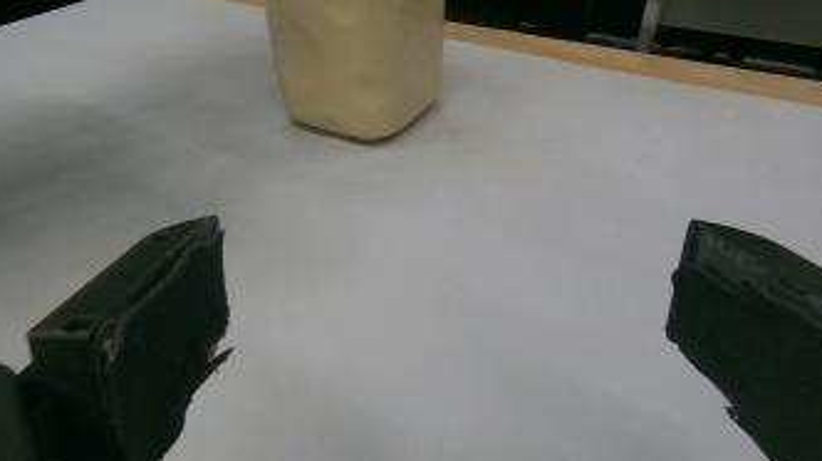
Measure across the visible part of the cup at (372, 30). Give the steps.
Actual span ≈ 9.9 cm
Opposite edges: (268, 30), (441, 30)
Span in the image = 441 - 268 = 173 px
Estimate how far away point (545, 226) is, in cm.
25.0
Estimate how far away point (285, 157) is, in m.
0.308
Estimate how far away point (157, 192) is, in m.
0.286
